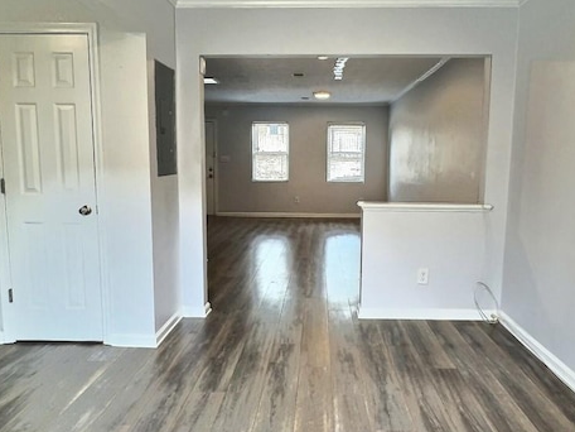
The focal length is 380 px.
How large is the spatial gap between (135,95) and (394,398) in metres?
2.37

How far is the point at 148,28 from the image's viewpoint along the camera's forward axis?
2.44 m

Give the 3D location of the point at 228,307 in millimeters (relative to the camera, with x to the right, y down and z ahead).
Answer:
(-501, 789, 3390)

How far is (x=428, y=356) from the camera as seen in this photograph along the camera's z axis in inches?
97.9

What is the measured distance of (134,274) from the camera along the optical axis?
2.66 m

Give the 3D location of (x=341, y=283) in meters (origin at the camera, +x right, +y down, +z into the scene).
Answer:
(0.57, 0.70, 3.99)

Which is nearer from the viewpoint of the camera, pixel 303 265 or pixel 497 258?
pixel 497 258

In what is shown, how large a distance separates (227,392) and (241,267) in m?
2.51

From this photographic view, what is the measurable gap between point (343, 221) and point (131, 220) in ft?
18.6

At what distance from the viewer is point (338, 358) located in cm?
250

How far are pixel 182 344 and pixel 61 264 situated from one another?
98 cm

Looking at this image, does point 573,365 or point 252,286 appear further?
point 252,286

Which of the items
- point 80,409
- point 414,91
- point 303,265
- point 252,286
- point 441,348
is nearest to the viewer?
point 80,409

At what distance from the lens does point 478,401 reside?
2.02 meters

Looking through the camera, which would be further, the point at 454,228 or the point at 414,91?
the point at 414,91

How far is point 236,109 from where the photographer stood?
26.9ft

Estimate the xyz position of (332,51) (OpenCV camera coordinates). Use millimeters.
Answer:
(339, -1233, 2805)

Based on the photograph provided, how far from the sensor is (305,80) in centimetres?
549

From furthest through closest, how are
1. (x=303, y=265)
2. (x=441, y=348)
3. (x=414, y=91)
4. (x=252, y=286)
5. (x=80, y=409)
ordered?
(x=414, y=91) > (x=303, y=265) > (x=252, y=286) > (x=441, y=348) > (x=80, y=409)

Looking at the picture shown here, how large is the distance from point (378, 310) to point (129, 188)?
2.09m

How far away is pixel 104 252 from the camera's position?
105 inches

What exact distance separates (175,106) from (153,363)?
1.81 meters

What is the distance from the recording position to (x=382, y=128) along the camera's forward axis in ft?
26.4
